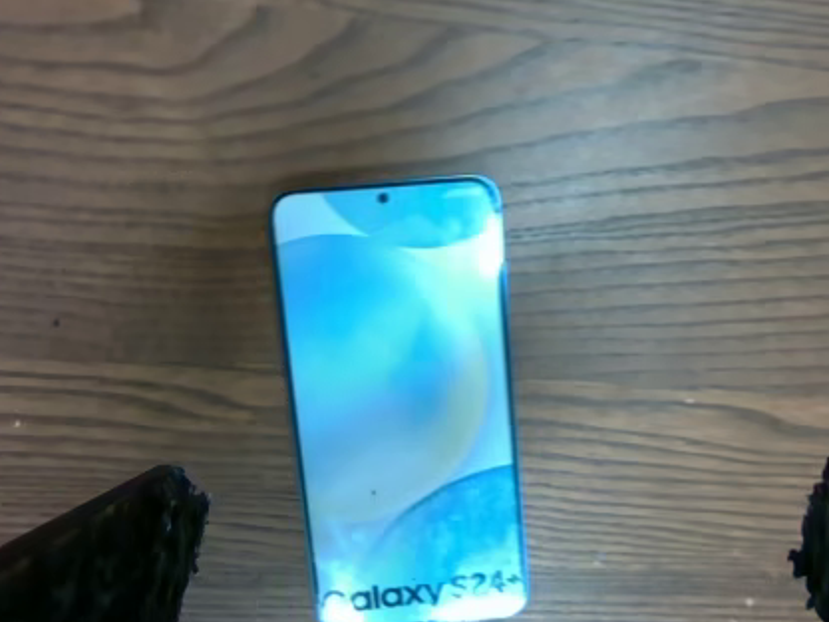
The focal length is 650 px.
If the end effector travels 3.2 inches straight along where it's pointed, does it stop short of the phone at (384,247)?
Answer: yes
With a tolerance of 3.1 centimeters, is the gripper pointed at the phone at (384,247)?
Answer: no
